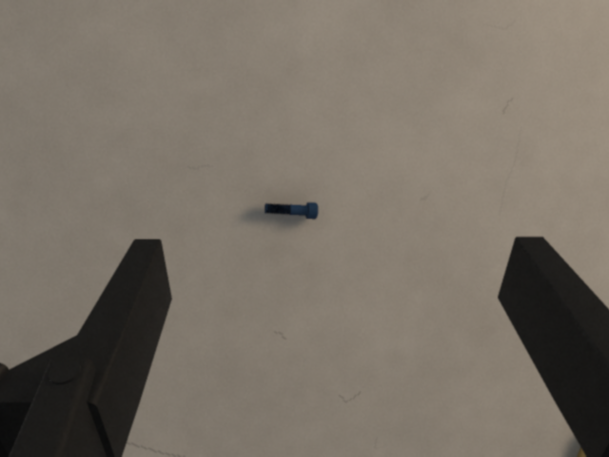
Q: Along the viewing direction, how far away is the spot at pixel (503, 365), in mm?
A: 210 mm
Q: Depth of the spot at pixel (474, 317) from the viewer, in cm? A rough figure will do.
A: 20 cm
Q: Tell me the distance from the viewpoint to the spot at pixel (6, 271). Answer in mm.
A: 161 mm
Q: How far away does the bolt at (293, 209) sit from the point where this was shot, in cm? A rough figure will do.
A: 17 cm
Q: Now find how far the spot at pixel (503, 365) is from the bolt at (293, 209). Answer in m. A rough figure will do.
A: 0.12 m
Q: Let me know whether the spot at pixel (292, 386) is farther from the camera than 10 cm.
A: yep
